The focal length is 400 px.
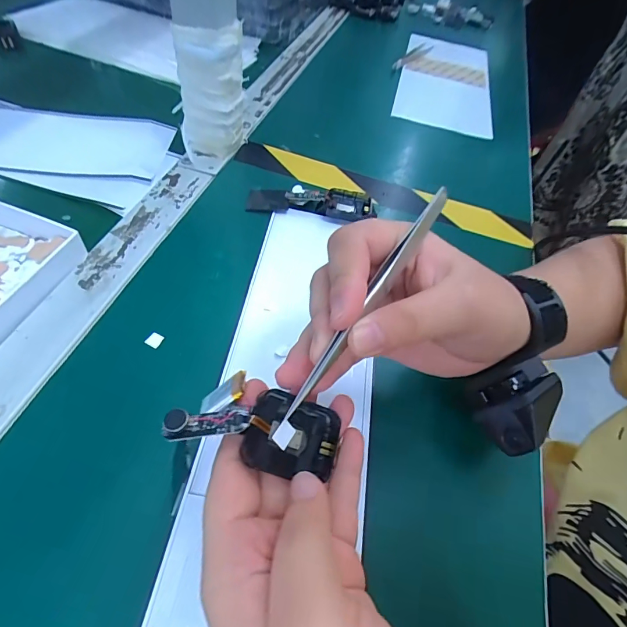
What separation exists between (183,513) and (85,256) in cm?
19.9

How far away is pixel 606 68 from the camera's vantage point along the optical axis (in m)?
0.62

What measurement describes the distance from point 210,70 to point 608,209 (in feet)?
2.21

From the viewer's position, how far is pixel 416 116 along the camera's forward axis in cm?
69.9

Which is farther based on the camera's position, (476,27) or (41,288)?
(476,27)

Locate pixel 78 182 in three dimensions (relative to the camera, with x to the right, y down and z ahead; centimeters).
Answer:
(-20.1, -11.2, 33.9)

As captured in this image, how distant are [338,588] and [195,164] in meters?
0.35

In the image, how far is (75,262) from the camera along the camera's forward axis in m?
0.29

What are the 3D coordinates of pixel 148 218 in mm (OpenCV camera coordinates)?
(-135, -78, 325)

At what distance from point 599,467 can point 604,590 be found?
6.4 cm

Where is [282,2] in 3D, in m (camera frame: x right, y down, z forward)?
(-0.041, -0.406, 0.516)

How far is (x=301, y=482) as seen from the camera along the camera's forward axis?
0.15m

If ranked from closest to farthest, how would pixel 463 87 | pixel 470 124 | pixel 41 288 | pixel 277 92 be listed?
pixel 41 288 < pixel 277 92 < pixel 463 87 < pixel 470 124

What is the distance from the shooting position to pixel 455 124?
695 millimetres

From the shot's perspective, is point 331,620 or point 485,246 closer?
point 331,620

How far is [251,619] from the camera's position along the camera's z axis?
117mm

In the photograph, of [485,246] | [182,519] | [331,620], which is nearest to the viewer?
[331,620]

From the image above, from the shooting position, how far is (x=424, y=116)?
2.264 ft

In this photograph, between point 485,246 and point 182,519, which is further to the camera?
point 485,246

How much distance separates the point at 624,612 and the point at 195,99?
1.478ft

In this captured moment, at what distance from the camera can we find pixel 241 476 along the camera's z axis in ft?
0.50

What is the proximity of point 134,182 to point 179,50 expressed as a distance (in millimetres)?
112

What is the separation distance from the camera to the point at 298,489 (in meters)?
0.15
